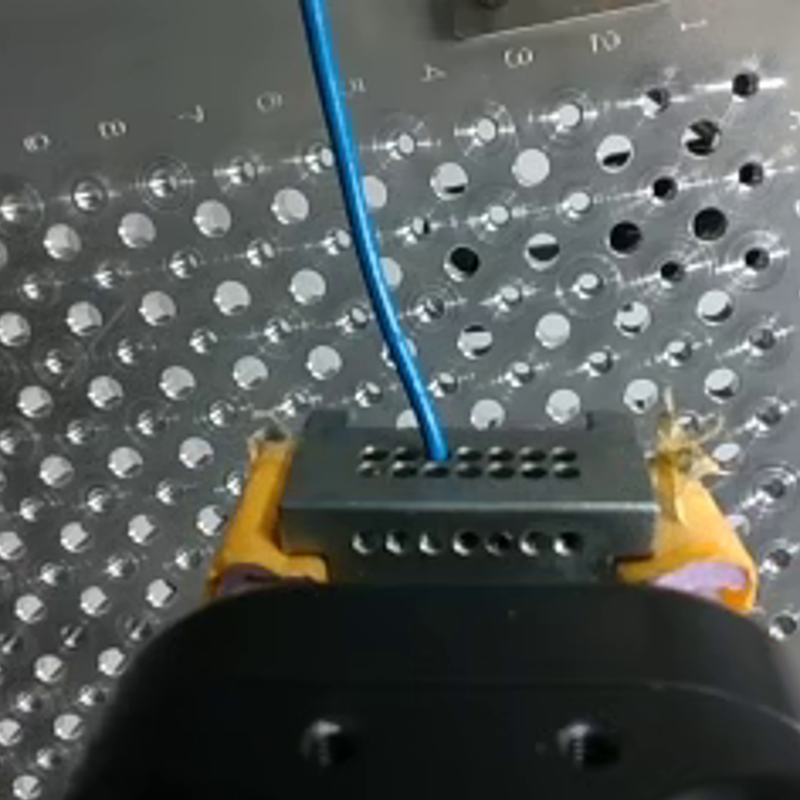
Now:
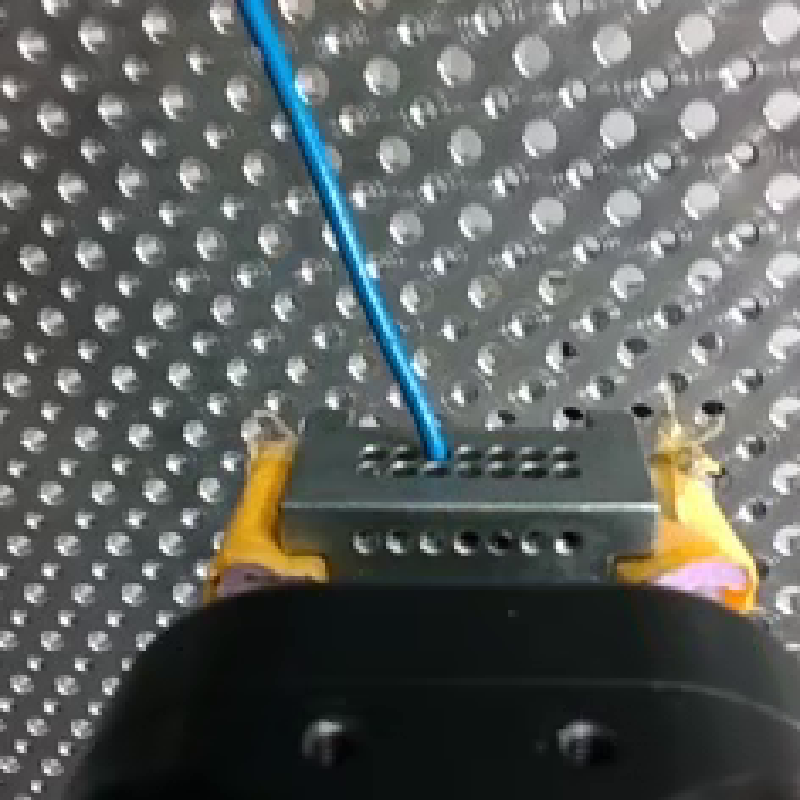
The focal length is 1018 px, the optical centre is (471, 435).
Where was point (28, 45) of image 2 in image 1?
out of view
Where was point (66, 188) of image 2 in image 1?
out of view
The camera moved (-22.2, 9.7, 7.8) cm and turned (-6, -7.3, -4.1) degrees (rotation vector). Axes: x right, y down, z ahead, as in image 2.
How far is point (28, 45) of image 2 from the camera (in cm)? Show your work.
In image 1: out of view, so can't triangulate
Depth by eye ≈ 29.3 cm
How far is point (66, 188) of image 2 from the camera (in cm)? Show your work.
In image 1: out of view, so can't triangulate
Depth by eye ≈ 30.7 cm
